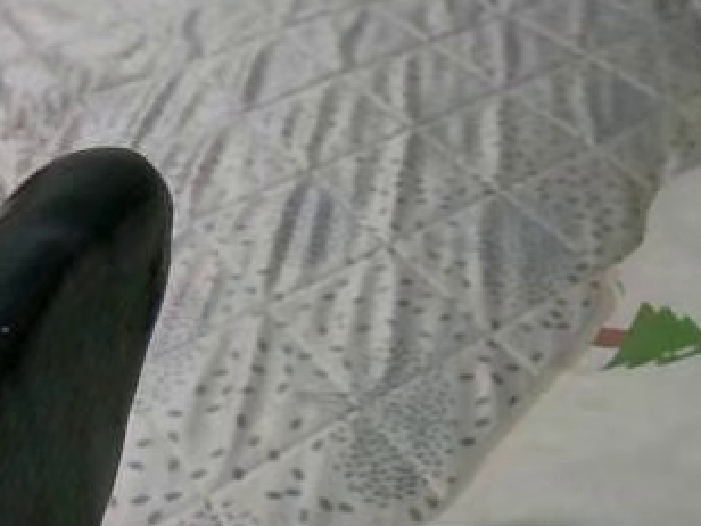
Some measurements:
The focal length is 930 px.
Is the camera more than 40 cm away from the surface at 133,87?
yes
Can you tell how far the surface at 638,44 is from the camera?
about 81.9 cm
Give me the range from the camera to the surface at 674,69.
about 78.7 cm
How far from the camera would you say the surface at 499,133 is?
about 72.7 cm
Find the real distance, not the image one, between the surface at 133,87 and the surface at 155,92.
about 2.2 cm
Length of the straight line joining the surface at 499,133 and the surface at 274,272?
about 22.4 cm
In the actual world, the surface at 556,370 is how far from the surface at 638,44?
about 47.4 cm
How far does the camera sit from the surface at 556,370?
about 45.0 cm
